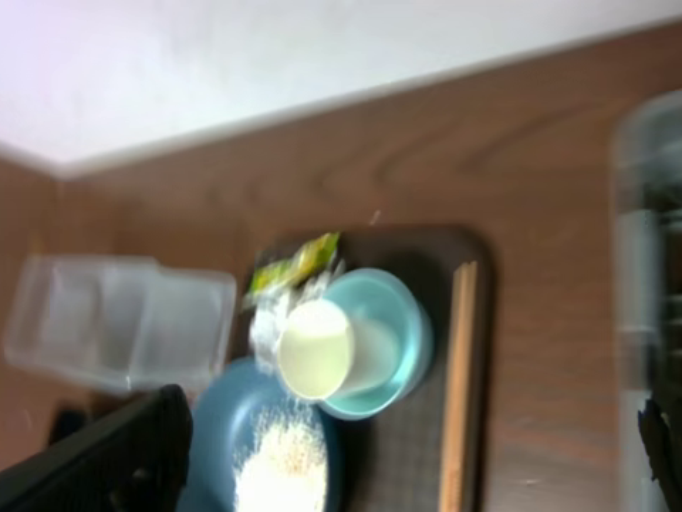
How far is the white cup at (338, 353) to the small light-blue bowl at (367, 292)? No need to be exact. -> 7 centimeters
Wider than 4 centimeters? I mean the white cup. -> Yes
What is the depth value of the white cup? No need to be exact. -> 35 centimeters
